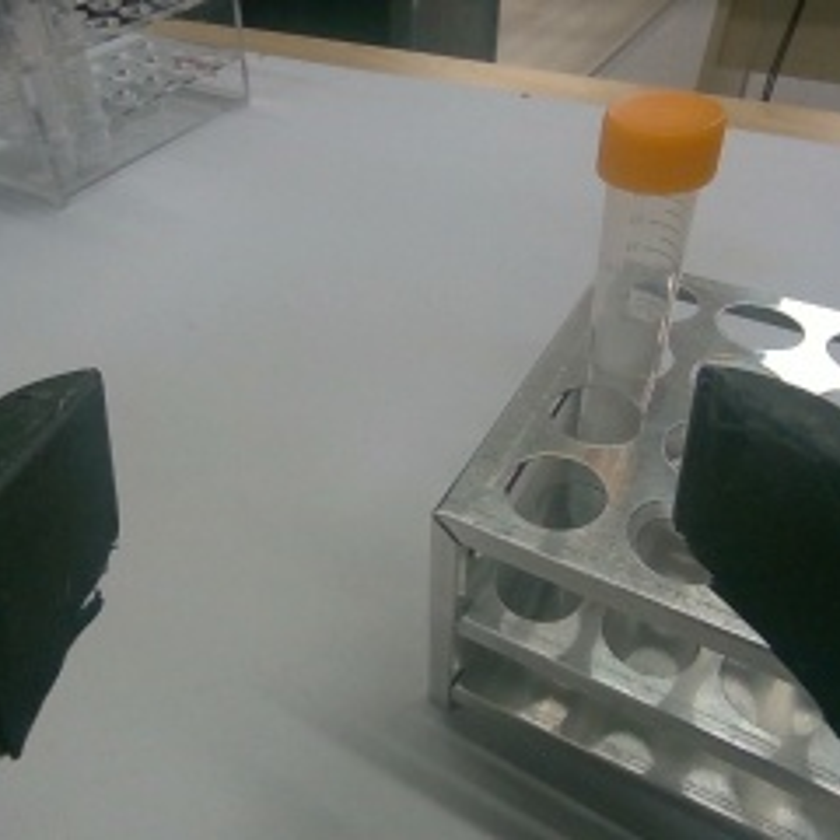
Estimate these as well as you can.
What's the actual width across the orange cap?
Around 1.9 centimetres

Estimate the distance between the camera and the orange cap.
Around 13.1 centimetres

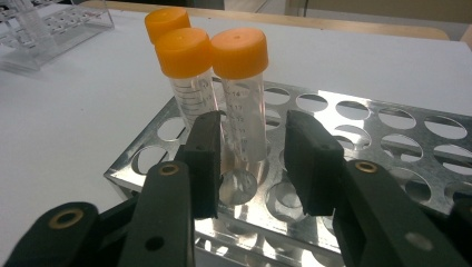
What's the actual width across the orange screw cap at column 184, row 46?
Around 2.0 centimetres

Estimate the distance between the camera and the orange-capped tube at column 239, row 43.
Around 8.3 centimetres

